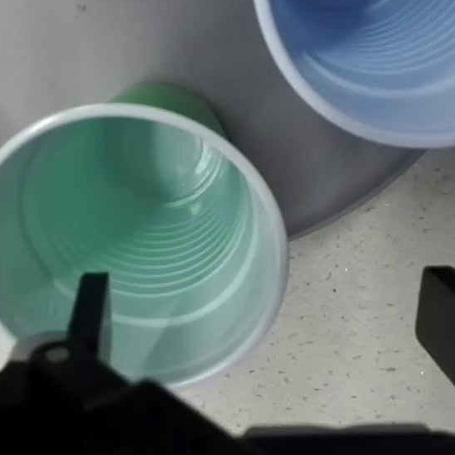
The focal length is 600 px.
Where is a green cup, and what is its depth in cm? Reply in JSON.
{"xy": [118, 191], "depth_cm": 27.8}
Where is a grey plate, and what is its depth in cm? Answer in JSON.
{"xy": [23, 24], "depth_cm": 26.2}
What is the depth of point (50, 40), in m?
0.263
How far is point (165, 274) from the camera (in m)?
0.237
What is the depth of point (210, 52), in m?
0.259
